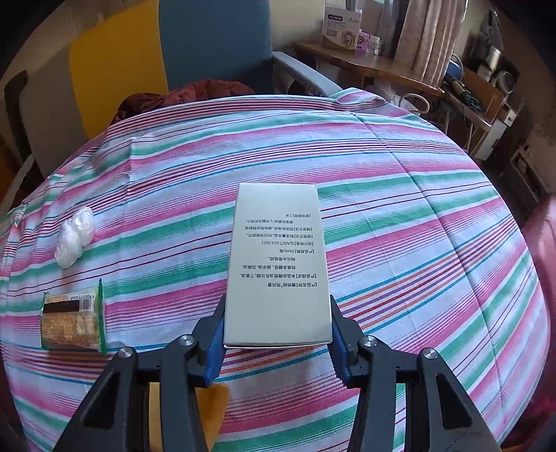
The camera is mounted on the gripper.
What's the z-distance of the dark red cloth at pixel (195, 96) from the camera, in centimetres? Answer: I'd estimate 35.5cm.
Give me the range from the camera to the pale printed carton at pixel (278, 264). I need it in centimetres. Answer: I'd say 10.4cm.
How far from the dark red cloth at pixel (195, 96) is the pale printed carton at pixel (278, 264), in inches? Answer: roughly 17.7in
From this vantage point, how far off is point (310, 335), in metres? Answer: I'd estimate 0.090m.
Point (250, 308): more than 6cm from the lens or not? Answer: yep
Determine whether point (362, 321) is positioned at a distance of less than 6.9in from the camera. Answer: yep
